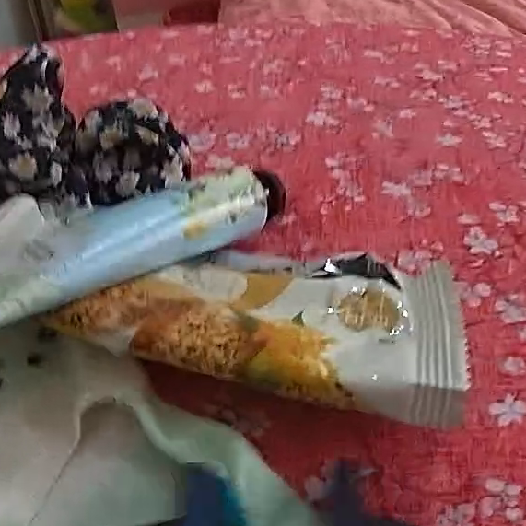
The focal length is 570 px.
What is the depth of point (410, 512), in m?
0.128
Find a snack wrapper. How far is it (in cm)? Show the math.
Pixel: (344, 331)
Endpoints: (109, 289), (466, 350)
Size in pixels = sqrt((466 - 109)**2 + (350 - 289)**2) = 362 px
Real size ~ 9.1 cm
Distance = focal length * real size / size in pixels = 570 * 9.1 / 362 = 14.3 cm
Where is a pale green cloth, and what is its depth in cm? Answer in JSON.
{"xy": [42, 443], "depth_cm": 13.5}
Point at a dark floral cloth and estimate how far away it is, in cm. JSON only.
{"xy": [27, 147], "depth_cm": 15.7}
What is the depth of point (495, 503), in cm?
12.8
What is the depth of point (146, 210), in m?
0.157
